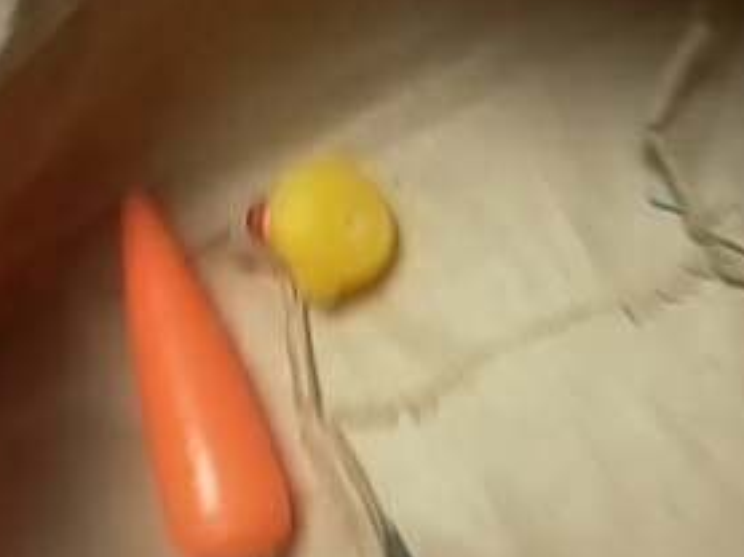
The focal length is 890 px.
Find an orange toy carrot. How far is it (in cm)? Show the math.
Location: (218, 475)
Opposite edges: (150, 468), (269, 434)
Size in the image = sqrt((269 - 150)^2 + (468 - 434)^2) = 124 px
Actual size: about 2.8 cm
Distance = focal length * actual size / size in the image = 890 * 2.8 / 124 = 20.1 cm
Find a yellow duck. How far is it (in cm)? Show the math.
Location: (325, 223)
Opposite edges: (284, 175), (373, 279)
Size in the image = sqrt((373 - 284)^2 + (279 - 175)^2) = 137 px
Actual size: about 3.3 cm
Distance = focal length * actual size / size in the image = 890 * 3.3 / 137 = 21.4 cm
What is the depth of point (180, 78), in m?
0.215
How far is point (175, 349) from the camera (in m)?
0.208
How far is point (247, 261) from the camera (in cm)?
22.9
